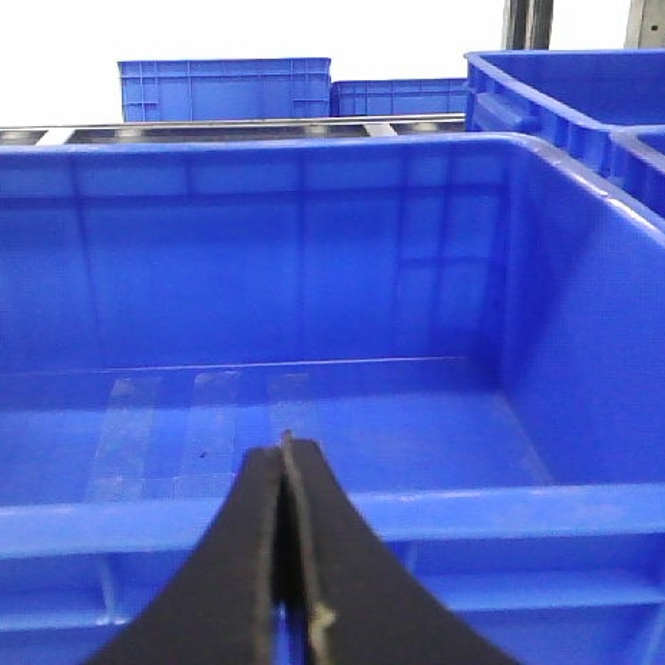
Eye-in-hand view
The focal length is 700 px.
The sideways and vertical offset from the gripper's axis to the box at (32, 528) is 5.5 centimeters to the left and 3.1 centimeters down.
